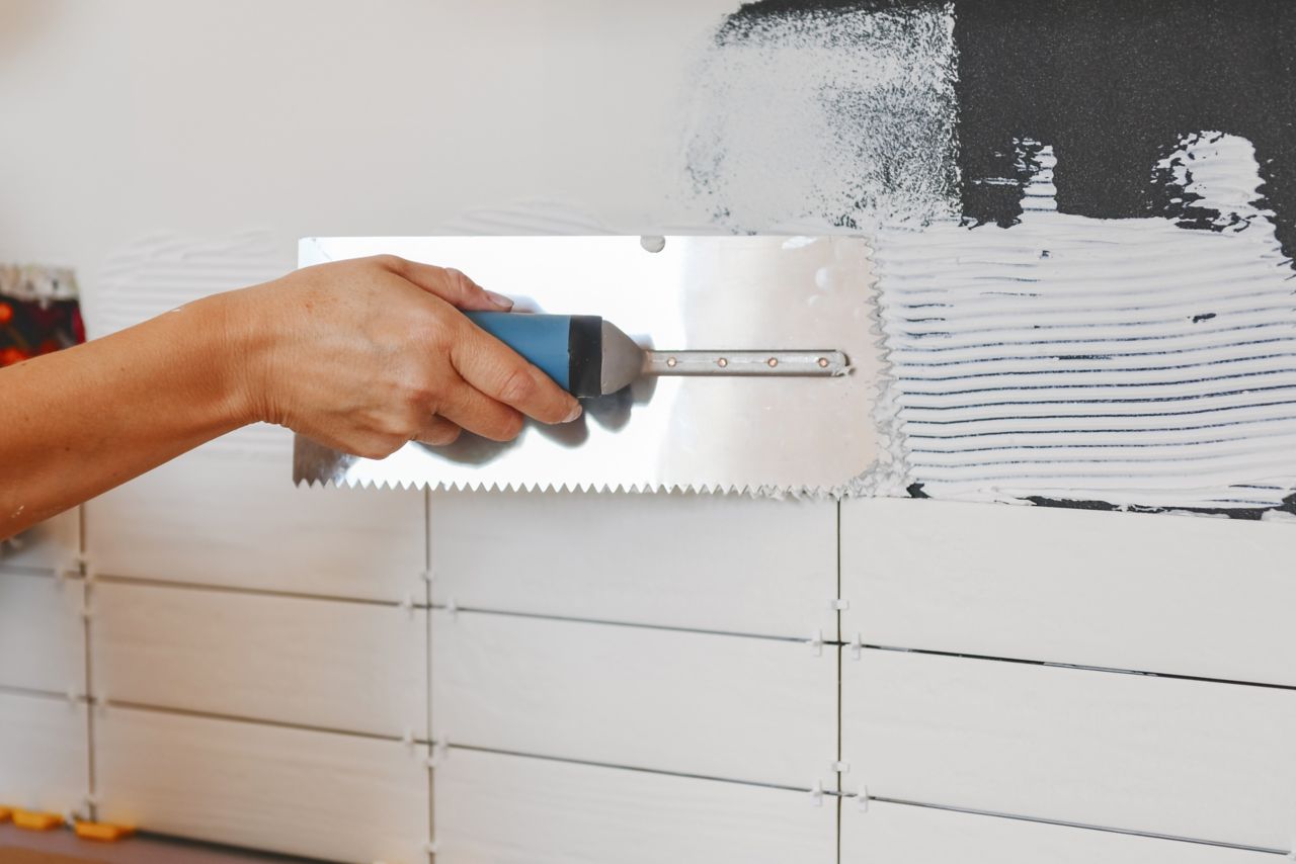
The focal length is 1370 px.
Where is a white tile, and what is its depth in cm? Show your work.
Position in the image: (639, 558)
Edges: (433, 543), (833, 570)
Size in pixels = sqrt((833 - 433)^2 + (570 - 543)^2) = 401 px
True size: about 20.8 cm
Depth = focal length * true size / size in pixels = 1370 * 20.8 / 401 = 71.1 cm
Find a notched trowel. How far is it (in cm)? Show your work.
Position in the image: (642, 393)
Edges: (300, 439), (875, 356)
Size in pixels = sqrt((875 - 300)^2 + (439 - 356)^2) = 581 px
True size: about 27.4 cm
Depth = focal length * true size / size in pixels = 1370 * 27.4 / 581 = 64.6 cm
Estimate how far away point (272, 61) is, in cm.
75.4
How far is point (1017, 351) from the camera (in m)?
0.652
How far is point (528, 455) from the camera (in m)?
0.649
